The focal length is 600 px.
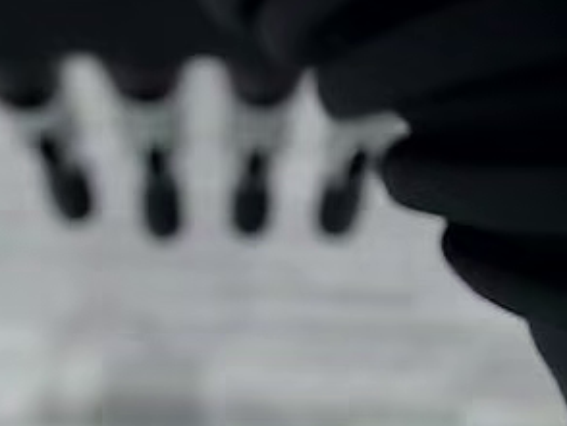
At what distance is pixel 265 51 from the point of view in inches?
5.27

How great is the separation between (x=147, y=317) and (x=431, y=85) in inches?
20.35

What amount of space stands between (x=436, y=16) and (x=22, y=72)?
7.6 cm

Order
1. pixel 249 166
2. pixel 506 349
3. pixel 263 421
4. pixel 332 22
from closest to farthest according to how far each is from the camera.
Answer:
pixel 332 22 < pixel 249 166 < pixel 263 421 < pixel 506 349

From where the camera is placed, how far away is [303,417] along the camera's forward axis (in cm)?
57.8

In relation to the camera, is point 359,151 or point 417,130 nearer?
point 417,130

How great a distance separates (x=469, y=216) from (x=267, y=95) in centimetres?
6.3

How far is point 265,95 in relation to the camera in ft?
0.534

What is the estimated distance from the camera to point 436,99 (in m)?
0.120

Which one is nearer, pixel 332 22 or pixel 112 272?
pixel 332 22

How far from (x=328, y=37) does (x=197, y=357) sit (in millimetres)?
503

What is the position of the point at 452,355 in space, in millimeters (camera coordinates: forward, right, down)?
(630, 177, 150)

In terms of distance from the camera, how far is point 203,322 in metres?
0.598

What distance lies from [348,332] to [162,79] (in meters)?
0.517

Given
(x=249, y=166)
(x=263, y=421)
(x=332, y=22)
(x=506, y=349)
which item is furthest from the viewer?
(x=506, y=349)

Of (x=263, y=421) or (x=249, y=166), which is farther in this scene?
(x=263, y=421)

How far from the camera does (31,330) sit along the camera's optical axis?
22.37 inches

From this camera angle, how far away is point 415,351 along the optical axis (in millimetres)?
625

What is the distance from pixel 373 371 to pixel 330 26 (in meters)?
0.535

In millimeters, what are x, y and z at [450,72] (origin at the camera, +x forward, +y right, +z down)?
(112, 28, -23)

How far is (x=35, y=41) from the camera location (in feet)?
0.375

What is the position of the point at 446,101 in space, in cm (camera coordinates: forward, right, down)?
(11.9, 2.9, -1.9)

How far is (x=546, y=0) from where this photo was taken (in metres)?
0.098
